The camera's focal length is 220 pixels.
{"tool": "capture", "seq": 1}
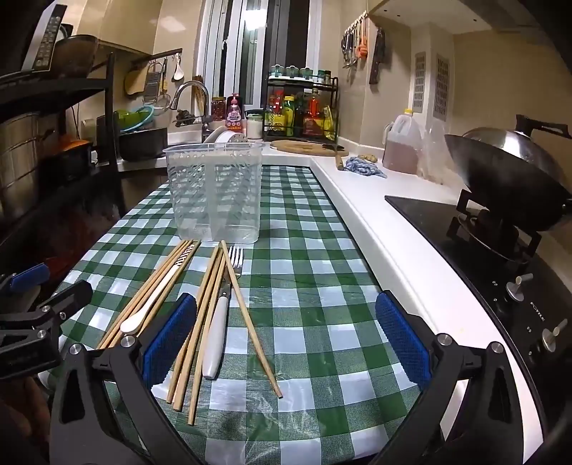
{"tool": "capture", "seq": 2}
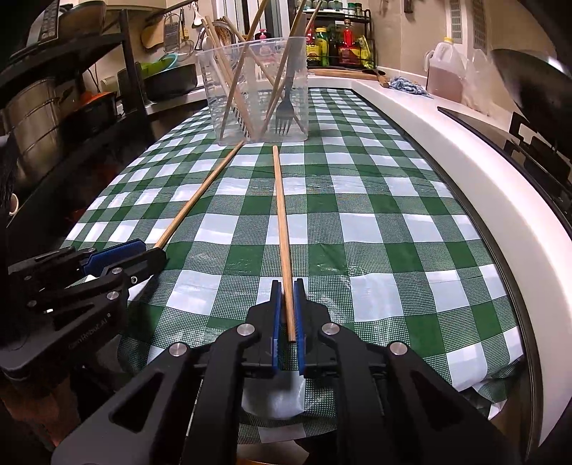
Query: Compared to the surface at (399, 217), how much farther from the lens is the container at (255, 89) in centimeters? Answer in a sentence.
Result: The container at (255, 89) sits deeper in the scene than the surface at (399, 217), by 7.7 cm.
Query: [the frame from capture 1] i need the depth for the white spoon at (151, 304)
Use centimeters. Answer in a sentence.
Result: The distance between the lens and the white spoon at (151, 304) is 21.2 cm.
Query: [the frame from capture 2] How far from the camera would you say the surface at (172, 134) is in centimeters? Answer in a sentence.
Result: Seen from the camera, the surface at (172, 134) lies at a depth of 40.6 cm.
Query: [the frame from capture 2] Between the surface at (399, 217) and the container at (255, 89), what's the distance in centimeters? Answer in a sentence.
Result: The direct distance between the surface at (399, 217) and the container at (255, 89) works out to 23.7 cm.
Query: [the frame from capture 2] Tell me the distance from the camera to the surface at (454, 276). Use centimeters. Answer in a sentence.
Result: By my estimate, the surface at (454, 276) is 12.3 cm from the camera.
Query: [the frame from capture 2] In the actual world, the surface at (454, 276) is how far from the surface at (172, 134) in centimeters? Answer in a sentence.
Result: Between the surface at (454, 276) and the surface at (172, 134), the distance is 53.3 cm.
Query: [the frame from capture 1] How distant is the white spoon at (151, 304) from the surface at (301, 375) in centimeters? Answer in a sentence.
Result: The direct distance between the surface at (301, 375) and the white spoon at (151, 304) works out to 18.4 cm.
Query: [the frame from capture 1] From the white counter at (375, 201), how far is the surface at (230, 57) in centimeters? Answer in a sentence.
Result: distance from the white counter at (375, 201) to the surface at (230, 57) is roughly 134.5 cm
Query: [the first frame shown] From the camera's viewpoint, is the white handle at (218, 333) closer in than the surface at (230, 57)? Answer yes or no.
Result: Yes.
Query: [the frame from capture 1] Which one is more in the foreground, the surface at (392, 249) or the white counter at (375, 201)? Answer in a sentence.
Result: Between the surface at (392, 249) and the white counter at (375, 201), the one more in the foreground is the surface at (392, 249).
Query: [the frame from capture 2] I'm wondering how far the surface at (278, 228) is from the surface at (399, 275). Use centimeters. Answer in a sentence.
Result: The real-world distance between the surface at (399, 275) and the surface at (278, 228) is approximately 9.6 cm.
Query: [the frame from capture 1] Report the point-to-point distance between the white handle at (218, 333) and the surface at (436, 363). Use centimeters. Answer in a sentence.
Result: The direct distance between the white handle at (218, 333) and the surface at (436, 363) works out to 19.0 cm.
